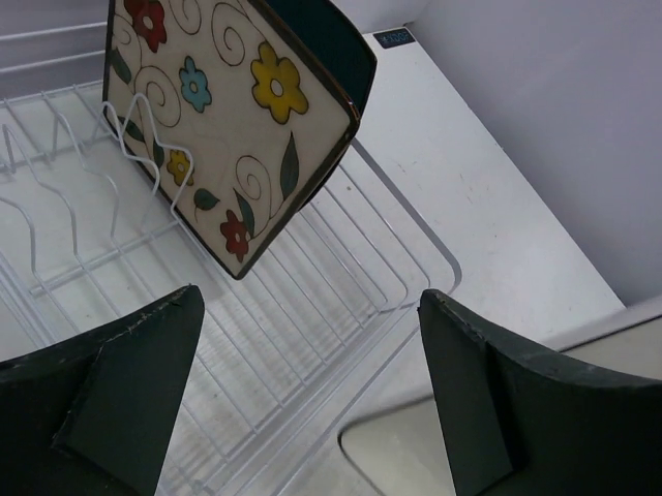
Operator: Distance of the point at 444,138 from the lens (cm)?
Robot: About 67.2 centimetres
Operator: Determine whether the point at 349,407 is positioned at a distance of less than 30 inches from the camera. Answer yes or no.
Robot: Yes
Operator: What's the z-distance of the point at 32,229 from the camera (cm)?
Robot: About 32.2 centimetres
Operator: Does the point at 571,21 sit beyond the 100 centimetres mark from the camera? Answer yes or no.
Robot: No
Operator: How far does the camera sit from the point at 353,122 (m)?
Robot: About 0.221 metres
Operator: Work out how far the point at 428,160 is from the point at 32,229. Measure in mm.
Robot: About 514 millimetres
